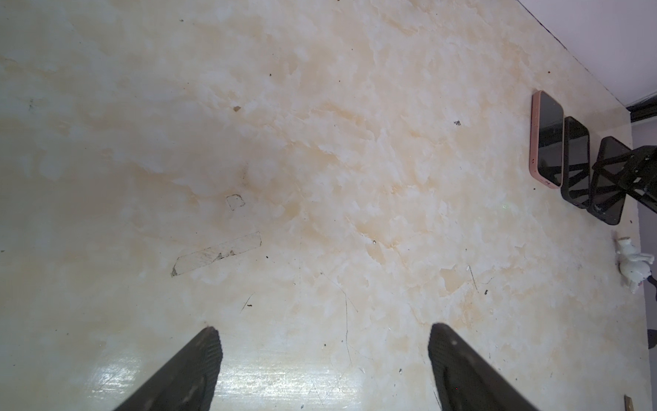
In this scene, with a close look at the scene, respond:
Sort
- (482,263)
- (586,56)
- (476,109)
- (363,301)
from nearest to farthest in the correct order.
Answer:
(363,301) → (482,263) → (476,109) → (586,56)

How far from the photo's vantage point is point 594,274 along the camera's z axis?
0.445 meters

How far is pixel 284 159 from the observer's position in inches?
9.02

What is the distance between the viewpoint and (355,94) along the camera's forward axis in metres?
0.272

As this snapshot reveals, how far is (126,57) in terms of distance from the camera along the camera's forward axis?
185mm

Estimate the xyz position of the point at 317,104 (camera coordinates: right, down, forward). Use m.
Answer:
(-0.011, -0.096, 0.250)

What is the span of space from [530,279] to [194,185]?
1.466ft

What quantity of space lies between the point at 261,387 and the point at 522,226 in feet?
1.299

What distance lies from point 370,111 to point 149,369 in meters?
0.288

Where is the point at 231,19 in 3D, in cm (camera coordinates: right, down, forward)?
(-8.9, -15.9, 22.2)

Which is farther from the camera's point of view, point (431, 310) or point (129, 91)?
point (431, 310)

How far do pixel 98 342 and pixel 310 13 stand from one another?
1.045 feet

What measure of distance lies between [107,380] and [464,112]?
443 mm

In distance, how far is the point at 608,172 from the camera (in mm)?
447

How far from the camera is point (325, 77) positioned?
0.846ft

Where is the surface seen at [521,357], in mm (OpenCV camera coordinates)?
(255, 189, 337)

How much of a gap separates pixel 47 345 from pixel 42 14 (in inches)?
8.16

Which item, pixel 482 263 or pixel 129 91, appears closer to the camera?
pixel 129 91

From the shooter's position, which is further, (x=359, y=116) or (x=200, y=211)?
(x=359, y=116)

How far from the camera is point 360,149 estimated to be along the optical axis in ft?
0.874

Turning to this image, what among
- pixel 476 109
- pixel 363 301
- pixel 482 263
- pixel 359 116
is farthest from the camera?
pixel 476 109

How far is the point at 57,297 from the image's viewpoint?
0.155 meters

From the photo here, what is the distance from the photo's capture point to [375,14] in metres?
0.297
